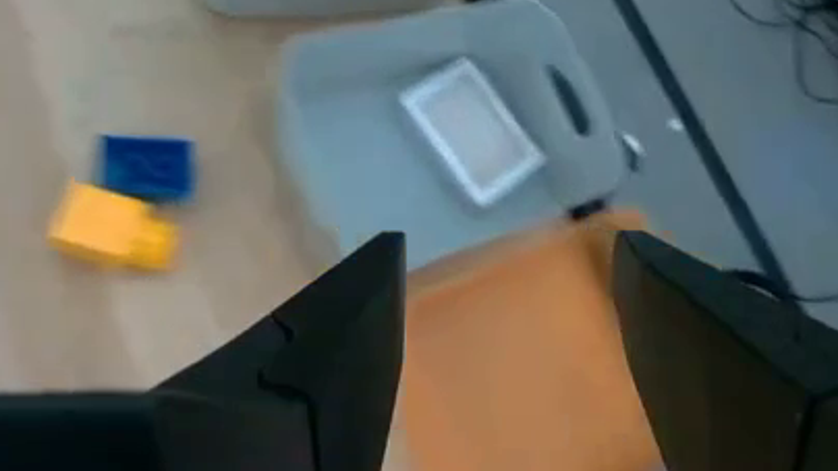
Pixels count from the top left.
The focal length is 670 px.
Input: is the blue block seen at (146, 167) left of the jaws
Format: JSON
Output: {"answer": true}
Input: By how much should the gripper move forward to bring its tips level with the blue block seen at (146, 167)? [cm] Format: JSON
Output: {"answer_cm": 24.1}
